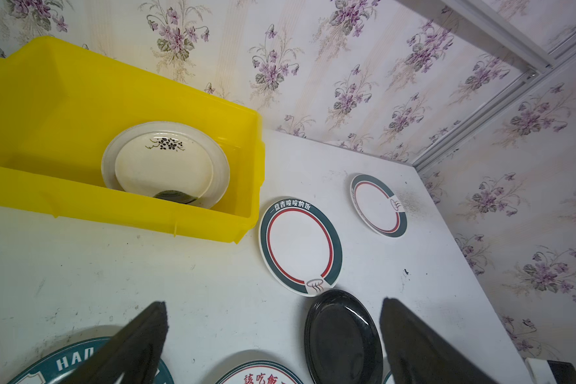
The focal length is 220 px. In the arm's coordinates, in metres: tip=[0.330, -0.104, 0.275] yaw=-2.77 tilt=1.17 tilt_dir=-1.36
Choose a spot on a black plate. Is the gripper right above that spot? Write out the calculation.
Black plate: at (342, 340)
Going straight down, the gripper lands at: (199, 355)
Error right in the picture ≈ 0.224 m
Error up in the picture ≈ 0.022 m
Picture right, in the arm's axes = (cos(yaw), sin(yaw)) = (cos(-2.77), sin(-2.77)) = (-0.932, -0.363)
Picture up, in the arm's axes = (-sin(yaw), cos(yaw)) = (0.363, -0.932)
Move = error right × picture right + error up × picture up = 0.224 × (-0.932, -0.363) + 0.022 × (0.363, -0.932) = (-0.201, -0.102) m
Goal = tip + move = (0.330, -0.104) + (-0.201, -0.102) = (0.129, -0.206) m
Distance to move = √((-0.201)² + (-0.102)²) = 0.225 m
Lined up (within 0.02 m)? 0.225 ≥ 0.02, so no
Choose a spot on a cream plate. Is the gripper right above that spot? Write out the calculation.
Cream plate: at (163, 160)
Going straight down, the gripper lands at: (199, 355)
Error right in the picture ≈ -0.120 m
Error up in the picture ≈ 0.267 m
Picture right, in the arm's axes = (cos(yaw), sin(yaw)) = (cos(-2.77), sin(-2.77)) = (-0.932, -0.363)
Picture up, in the arm's axes = (-sin(yaw), cos(yaw)) = (0.363, -0.932)
Move = error right × picture right + error up × picture up = -0.120 × (-0.932, -0.363) + 0.267 × (0.363, -0.932) = (0.209, -0.205) m
Goal = tip + move = (0.330, -0.104) + (0.209, -0.205) = (0.539, -0.309) m
Distance to move = √(0.209² + (-0.205)²) = 0.293 m
Lined up (within 0.02 m)? 0.293 ≥ 0.02, so no
